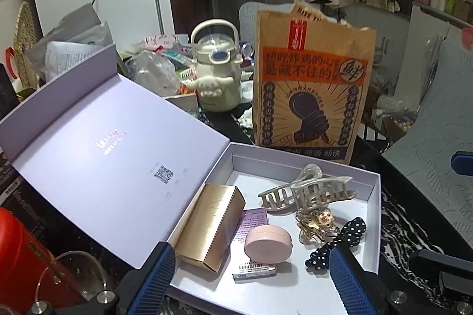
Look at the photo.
Question: Is the pink round compact at (267, 244) narrow enough to fit in the gripper, which opens to 2 cm? Answer yes or no.
Answer: no

Question: Does the gold box at (204, 241) have a width larger than 10 cm? Answer yes or no.
Answer: no

